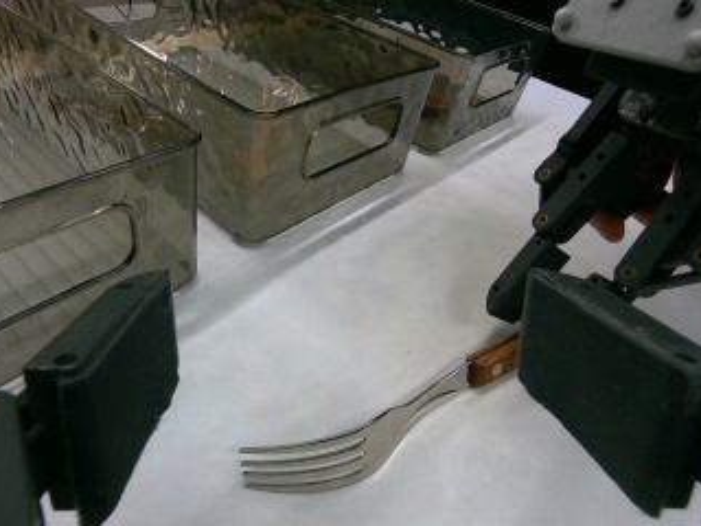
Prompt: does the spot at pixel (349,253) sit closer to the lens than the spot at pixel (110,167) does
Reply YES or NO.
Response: NO

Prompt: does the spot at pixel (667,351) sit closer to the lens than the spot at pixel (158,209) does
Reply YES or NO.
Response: YES

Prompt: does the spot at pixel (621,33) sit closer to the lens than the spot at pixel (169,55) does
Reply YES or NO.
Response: YES

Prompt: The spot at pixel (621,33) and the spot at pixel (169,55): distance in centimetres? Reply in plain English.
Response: The Euclidean distance from the spot at pixel (621,33) to the spot at pixel (169,55) measures 38.1cm.

